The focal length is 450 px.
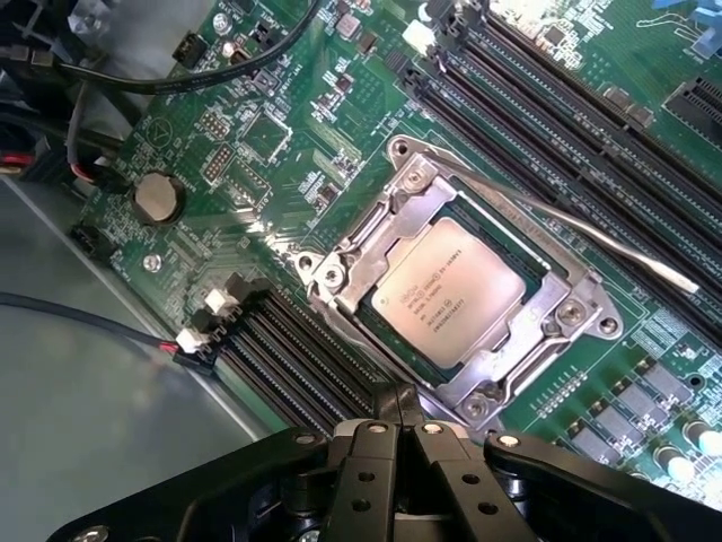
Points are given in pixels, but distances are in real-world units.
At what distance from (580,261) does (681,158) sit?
0.145 ft

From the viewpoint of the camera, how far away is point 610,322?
150 mm

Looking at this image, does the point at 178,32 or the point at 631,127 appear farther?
the point at 178,32

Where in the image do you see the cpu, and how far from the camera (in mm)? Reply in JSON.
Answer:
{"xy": [448, 294], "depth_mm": 154}

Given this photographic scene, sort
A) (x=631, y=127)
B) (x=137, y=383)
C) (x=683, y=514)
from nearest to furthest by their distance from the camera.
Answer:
(x=683, y=514), (x=631, y=127), (x=137, y=383)

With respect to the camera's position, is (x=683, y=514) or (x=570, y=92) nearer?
(x=683, y=514)

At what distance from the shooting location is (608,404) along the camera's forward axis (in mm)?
150

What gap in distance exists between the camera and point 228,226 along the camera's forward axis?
182 mm

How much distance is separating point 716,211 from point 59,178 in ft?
0.775

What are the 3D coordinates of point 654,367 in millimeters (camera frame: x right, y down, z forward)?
(94, 29, 140)

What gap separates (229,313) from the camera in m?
0.168

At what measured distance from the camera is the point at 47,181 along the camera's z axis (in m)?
0.175

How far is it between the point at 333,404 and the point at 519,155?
0.376 feet

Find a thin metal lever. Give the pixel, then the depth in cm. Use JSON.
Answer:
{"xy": [588, 233], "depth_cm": 14.6}

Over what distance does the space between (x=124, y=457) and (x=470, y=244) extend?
6.20 inches

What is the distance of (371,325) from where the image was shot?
0.167 meters

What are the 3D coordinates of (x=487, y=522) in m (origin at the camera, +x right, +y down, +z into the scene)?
(0.021, 0.040, 0.071)

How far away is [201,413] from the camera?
6.86 inches

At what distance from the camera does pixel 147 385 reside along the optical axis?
0.174 metres

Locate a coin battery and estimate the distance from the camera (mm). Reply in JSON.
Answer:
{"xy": [157, 200], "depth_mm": 183}
